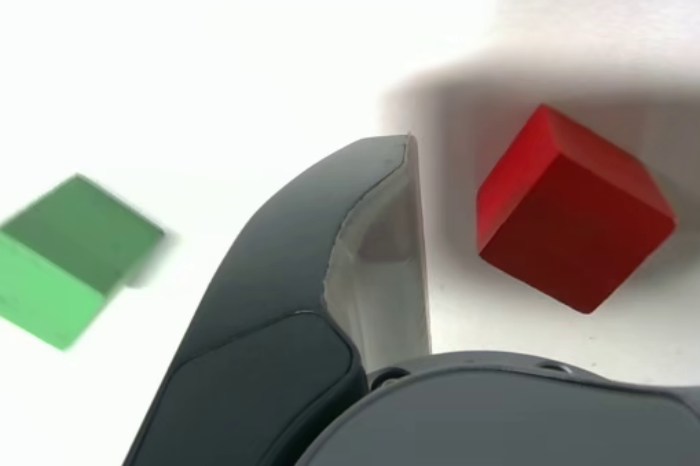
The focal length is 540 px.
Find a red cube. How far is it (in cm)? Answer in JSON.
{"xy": [572, 213], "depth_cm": 14.4}
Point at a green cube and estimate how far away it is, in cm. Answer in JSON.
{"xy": [55, 261], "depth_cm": 17.8}
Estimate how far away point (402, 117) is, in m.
0.18
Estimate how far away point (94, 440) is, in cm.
28.9
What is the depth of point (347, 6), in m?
0.16
